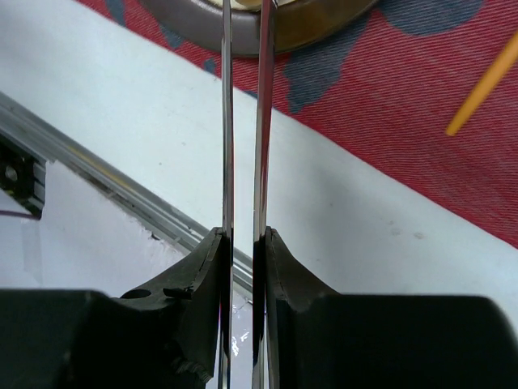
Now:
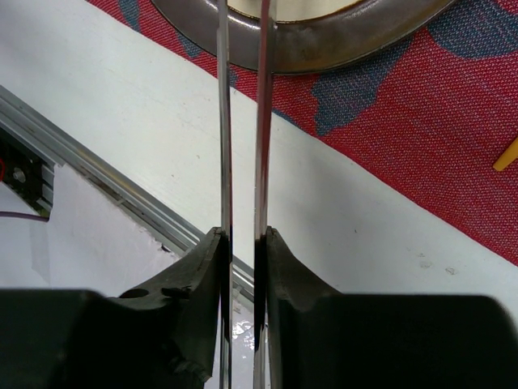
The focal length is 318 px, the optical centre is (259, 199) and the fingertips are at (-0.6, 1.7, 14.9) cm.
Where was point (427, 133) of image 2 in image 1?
[387, 105]
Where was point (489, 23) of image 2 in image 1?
[432, 3]
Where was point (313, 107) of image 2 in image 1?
[286, 87]
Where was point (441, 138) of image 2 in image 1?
[399, 109]
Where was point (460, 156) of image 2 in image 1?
[416, 124]
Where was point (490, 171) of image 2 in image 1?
[443, 137]
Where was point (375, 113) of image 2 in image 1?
[340, 90]
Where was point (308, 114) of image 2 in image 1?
[282, 94]
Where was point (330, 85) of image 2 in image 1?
[299, 66]
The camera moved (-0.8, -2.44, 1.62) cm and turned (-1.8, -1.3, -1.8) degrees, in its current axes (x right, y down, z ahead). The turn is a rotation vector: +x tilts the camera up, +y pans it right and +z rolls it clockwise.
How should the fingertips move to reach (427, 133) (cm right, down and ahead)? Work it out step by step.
Same point in image 1: (387, 105)
Lens distortion: small
Corrected for the turn = (387, 105) rotated by (1.8, 1.3, 1.8) degrees = (400, 97)
Shift in y = 97 - 133 = -36 px
Pixels from centre = 97 - 199 = -102 px
Depth = (focal length * move down - pixels from centre * move ahead) / shift = (318 * (-2.44) - (-102) * 1.62) / (-36) = (-775.92 - (-165.24)) / (-36) = -610.68 / (-36) = 17.0 cm
Right of the camera = (x - centre x) * depth / focal length = (427 - 259) * 17.0 / 318 = 9.0 cm
Down from the camera = (y - centre y) * depth / focal length = (133 - 199) * 17.0 / 318 = -3.5 cm
Offset = (right, down, depth) - fingertips = (9.0, -3.5, 17.0) - (-0.6, 1.7, 14.9) = (9.6, -5.2, 2.1) cm
Between the fingers? no
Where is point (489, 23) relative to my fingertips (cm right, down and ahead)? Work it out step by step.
Same point in image 1: (432, 3)
Lens distortion: small
Corrected for the turn = (432, 3) rotated by (1.8, 1.3, 1.8) degrees = (452, -8)
Shift in x = 452 - 489 = -37 px
Pixels from centre = 452 - 259 = 193 px
Depth = (focal length * move right - pixels from centre * move ahead) / shift = (318 * (-0.8) - 193 * 1.62) / (-37) = (-254.4 - 312.66) / (-37) = -567.06 / (-37) = 15.3 cm
Right of the camera: about 11.2 cm
Down from the camera: about -8.6 cm
Offset = (right, down, depth) - fingertips = (11.2, -8.6, 15.3) - (-0.6, 1.7, 14.9) = (11.8, -10.3, 0.4) cm
Between the fingers? no
